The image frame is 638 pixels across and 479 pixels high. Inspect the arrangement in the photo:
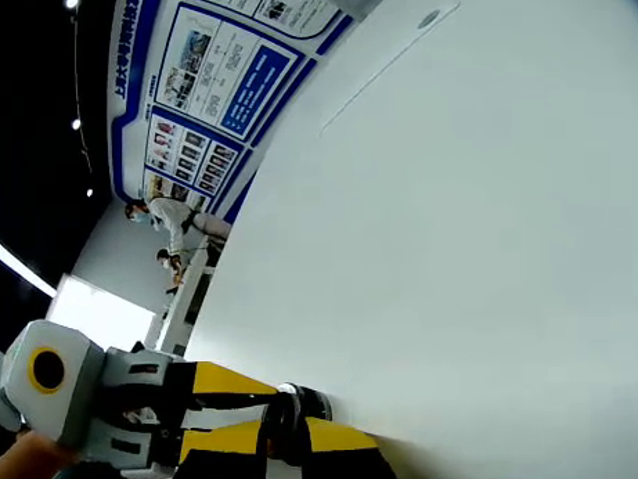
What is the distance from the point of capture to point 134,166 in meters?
3.171

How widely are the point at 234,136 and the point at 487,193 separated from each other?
9.410 ft

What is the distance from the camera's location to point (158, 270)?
383.8 cm

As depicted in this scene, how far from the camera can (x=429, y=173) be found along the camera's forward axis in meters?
0.152

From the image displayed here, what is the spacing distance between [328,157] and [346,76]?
24.7 cm

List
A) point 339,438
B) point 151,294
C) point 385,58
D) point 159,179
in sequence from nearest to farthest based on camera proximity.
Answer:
point 339,438 < point 385,58 < point 159,179 < point 151,294

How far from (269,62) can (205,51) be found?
1.718 feet

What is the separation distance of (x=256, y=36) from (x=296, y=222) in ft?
6.890

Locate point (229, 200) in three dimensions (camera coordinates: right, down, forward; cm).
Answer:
(-112.9, -52.3, 359.7)

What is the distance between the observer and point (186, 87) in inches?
85.76

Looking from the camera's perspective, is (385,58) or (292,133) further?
(292,133)

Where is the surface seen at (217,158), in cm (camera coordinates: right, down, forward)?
(-105.6, -90.1, 295.2)

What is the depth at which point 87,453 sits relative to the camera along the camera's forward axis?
0.312ft

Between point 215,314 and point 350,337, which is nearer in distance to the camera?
point 350,337

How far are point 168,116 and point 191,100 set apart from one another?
38.1 centimetres

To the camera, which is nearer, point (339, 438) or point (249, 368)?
point (339, 438)

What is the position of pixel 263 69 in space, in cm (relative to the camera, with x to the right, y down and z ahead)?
(-38.4, -135.4, 200.7)

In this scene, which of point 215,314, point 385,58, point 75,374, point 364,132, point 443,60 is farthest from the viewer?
point 215,314

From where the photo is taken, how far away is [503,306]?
0.082 m

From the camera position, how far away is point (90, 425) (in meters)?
0.109

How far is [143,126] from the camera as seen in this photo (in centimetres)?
259.1

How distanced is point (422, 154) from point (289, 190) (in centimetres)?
26.2

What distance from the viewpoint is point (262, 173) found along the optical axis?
777mm
